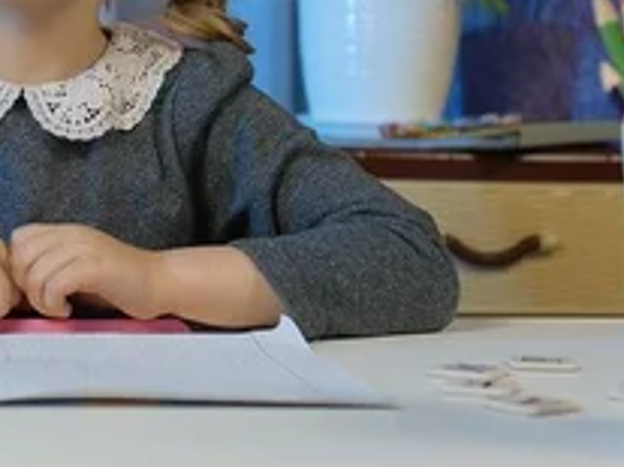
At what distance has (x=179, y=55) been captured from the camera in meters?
1.57

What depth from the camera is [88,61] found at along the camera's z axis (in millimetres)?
1541

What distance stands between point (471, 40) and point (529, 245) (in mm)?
770

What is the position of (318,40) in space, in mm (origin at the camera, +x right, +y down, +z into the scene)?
(8, -248, 2682)

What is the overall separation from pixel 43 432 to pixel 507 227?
1564mm

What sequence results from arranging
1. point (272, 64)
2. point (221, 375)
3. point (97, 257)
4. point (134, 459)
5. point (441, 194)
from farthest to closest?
point (272, 64), point (441, 194), point (97, 257), point (221, 375), point (134, 459)

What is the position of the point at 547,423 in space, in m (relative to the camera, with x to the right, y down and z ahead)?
(0.10, 0.08, 0.90)

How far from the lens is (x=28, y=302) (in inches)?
48.1

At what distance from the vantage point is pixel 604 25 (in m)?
0.80

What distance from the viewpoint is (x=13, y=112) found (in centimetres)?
151

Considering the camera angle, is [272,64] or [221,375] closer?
[221,375]

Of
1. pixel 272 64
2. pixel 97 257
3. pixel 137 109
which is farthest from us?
pixel 272 64

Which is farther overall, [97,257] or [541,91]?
[541,91]

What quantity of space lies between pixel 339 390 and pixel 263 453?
16 cm

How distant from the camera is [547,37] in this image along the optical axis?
117 inches

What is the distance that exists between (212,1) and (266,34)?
1259 millimetres

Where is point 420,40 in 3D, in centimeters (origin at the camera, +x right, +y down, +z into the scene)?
(14, -24, 264)

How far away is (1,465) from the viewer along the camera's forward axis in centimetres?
75

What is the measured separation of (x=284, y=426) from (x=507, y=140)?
59.5 inches

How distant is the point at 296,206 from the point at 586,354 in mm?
371

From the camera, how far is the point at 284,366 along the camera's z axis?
1023 millimetres

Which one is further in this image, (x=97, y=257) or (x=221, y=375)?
(x=97, y=257)

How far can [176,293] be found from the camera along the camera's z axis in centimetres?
123
